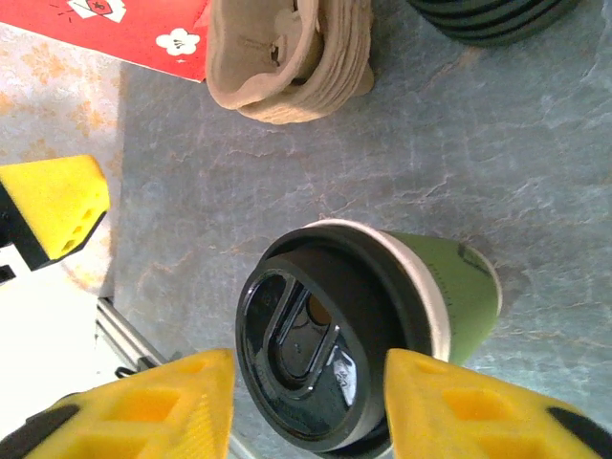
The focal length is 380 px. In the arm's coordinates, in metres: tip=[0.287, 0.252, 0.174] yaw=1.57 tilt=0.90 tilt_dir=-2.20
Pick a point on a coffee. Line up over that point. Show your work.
Coffee: pixel (325, 344)
Where the gripper would land: (379, 343)
Error right in the image ≈ -0.020 m
Error up in the image ≈ -0.004 m
Image right, in the arm's axes = (cos(yaw), sin(yaw)) = (cos(1.57), sin(1.57)) = (0.001, 1.000)
Image up, in the arm's axes = (-sin(yaw), cos(yaw)) = (-1.000, 0.001)
Move = error right * image right + error up * image up = -0.020 * (0.001, 1.000) + (-0.004) * (-1.000, 0.001) = (0.004, -0.020) m
Goal = tip + move = (0.287, 0.252) + (0.004, -0.020) = (0.291, 0.232) m
Distance to move = sqrt(0.004^2 + (-0.020)^2) = 0.02040 m
Lined up to begin with (within 0.02 m)? 0.02040 >= 0.02, so no
